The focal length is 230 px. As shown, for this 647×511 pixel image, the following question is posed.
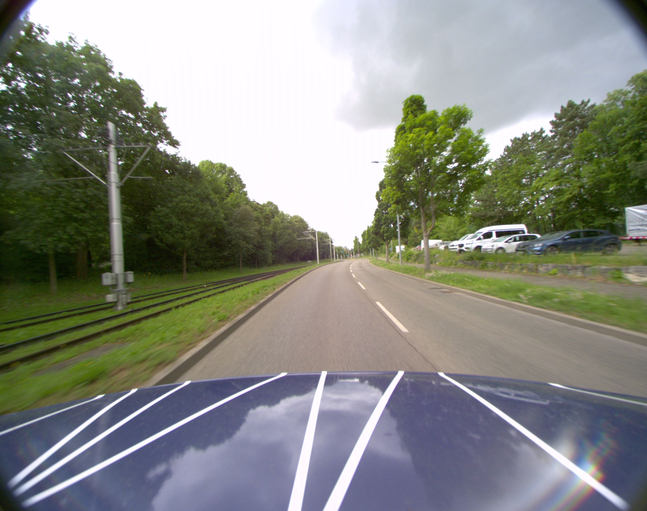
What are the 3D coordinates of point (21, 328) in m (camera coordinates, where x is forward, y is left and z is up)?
(8.15, 10.88, -2.53)

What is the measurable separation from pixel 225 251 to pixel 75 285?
1824cm

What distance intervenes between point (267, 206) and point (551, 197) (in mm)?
58782

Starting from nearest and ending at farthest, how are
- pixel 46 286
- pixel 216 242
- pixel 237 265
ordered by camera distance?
pixel 46 286
pixel 216 242
pixel 237 265

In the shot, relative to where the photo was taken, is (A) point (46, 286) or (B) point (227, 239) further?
(B) point (227, 239)

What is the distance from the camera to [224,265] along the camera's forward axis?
118 feet

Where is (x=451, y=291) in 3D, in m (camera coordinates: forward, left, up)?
(9.09, -5.08, -1.33)

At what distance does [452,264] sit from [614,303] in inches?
526

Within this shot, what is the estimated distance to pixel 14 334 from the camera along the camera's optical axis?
7295 mm

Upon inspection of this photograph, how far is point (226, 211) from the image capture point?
93.8 feet

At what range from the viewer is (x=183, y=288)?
17.6 metres

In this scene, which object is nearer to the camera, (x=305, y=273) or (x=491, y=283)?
(x=491, y=283)

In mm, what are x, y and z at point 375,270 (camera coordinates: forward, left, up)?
(23890, -5367, -1335)

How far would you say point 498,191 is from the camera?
33.5 m

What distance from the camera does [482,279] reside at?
1103 cm

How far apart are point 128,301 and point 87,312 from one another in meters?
2.13

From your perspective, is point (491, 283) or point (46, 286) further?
point (46, 286)

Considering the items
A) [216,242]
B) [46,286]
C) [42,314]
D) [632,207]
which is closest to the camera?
[42,314]

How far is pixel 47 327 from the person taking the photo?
7.77 meters

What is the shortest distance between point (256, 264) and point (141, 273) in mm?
23668

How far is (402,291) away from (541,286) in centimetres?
489

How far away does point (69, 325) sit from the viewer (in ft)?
26.0

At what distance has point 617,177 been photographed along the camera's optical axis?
2124cm
